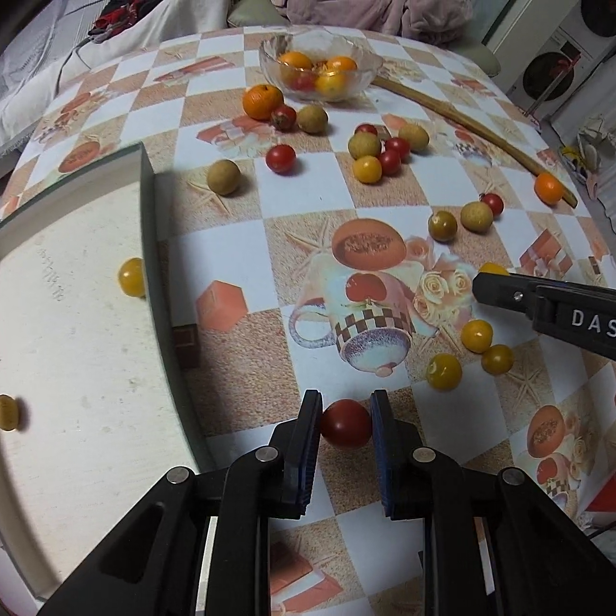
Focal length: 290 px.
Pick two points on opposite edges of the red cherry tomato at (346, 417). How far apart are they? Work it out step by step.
Actual span ~ 2.2 cm
Edge pixels: (346, 398), (346, 449)
Span in pixels = 449 - 398 = 51 px
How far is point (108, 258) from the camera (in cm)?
14.4
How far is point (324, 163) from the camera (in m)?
0.207
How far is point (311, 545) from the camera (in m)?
0.132
